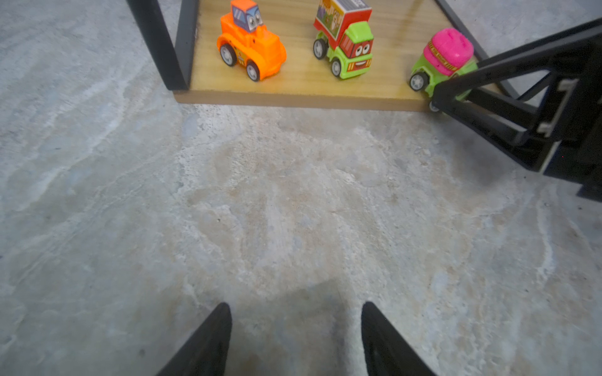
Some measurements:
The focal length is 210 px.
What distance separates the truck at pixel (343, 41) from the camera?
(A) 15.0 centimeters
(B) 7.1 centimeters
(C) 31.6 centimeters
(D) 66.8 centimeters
(A) 15.0 centimeters
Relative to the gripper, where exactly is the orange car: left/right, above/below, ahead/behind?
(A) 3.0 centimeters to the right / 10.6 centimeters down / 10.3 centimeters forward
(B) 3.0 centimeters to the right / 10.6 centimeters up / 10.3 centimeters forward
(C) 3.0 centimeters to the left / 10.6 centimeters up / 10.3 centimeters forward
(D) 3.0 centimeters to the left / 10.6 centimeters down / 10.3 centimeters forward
(C) 3.0 centimeters to the left / 10.6 centimeters up / 10.3 centimeters forward
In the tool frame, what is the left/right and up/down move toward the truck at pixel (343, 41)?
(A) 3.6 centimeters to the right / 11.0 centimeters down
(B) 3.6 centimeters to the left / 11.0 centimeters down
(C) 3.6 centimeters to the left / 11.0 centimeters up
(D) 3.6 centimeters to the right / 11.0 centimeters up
(D) 3.6 centimeters to the right / 11.0 centimeters up
